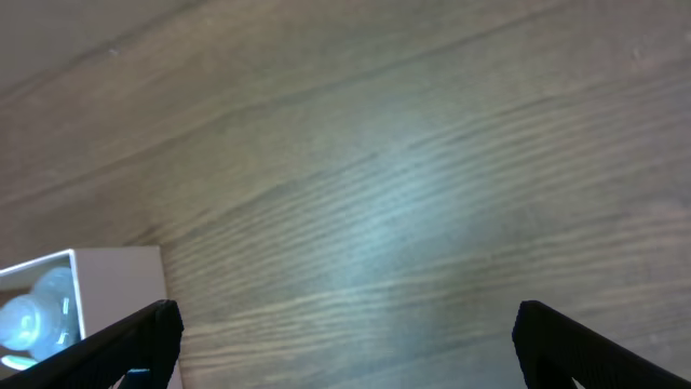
What is the separation between the fingertips and the bottle, in meters?
About 0.303 m.
